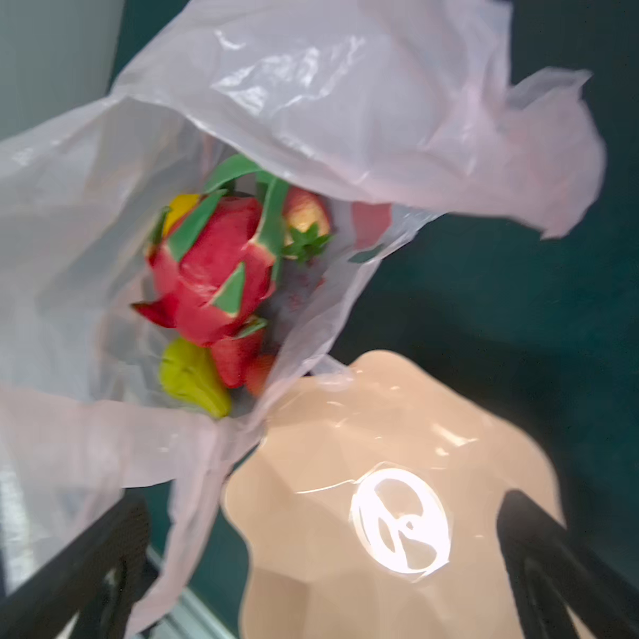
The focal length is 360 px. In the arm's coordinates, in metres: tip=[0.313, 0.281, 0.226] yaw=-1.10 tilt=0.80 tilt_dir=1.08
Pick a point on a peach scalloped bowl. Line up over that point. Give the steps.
Peach scalloped bowl: pixel (378, 475)
Spot straight below the gripper: (443, 427)
Error right in the picture ≈ -0.059 m
Error up in the picture ≈ -0.043 m
Picture right, in the arm's axes = (cos(yaw), sin(yaw)) = (cos(-1.10), sin(-1.10)) = (0.454, -0.891)
Picture up, in the arm's axes = (-sin(yaw), cos(yaw)) = (0.891, 0.454)
Move = error right · picture right + error up · picture up = -0.059 · (0.454, -0.891) + (-0.043) · (0.891, 0.454) = (-0.065, 0.033) m
Goal = tip + move = (0.313, 0.281) + (-0.065, 0.033) = (0.248, 0.314) m
Length of the move = √((-0.065)² + 0.033²) = 0.073 m
Already lined up (within 0.02 m)? 0.073 ≥ 0.02, so no
